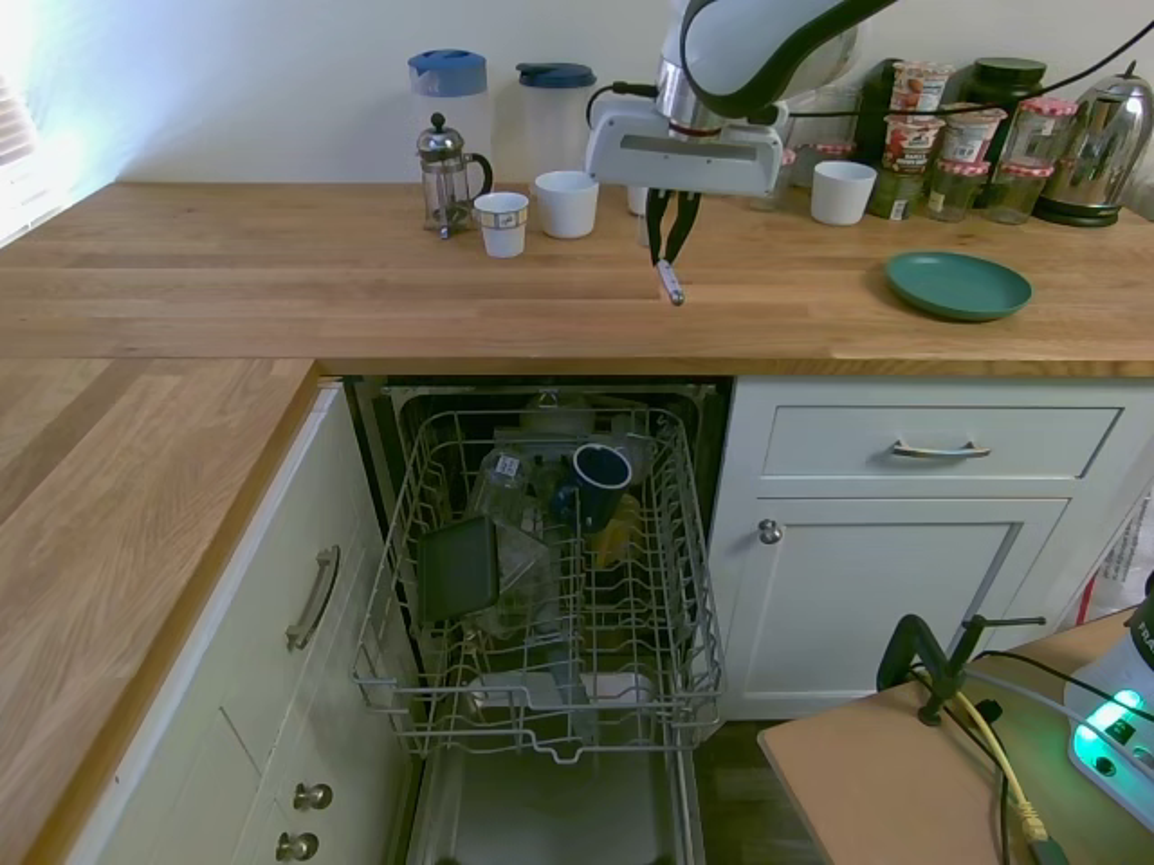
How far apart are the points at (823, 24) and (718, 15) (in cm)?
7.7
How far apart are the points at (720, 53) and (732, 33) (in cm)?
1.5
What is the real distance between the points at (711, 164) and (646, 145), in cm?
7.2
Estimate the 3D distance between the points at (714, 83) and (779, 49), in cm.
5.3
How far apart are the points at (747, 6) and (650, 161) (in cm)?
23.0
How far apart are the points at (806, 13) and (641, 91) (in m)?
0.231
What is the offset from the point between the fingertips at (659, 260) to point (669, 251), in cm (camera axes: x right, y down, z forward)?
1.0, -0.5, -2.0
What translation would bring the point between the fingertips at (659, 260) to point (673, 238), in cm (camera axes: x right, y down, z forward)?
1.3, -1.7, -3.2
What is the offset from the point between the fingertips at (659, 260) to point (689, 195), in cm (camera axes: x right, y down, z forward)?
2.5, -5.3, -6.8
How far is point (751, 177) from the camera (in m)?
0.746
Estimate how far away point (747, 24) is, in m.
0.509
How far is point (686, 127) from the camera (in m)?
0.696
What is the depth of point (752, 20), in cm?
50.7
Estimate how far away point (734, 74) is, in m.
0.531
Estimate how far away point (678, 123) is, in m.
0.697
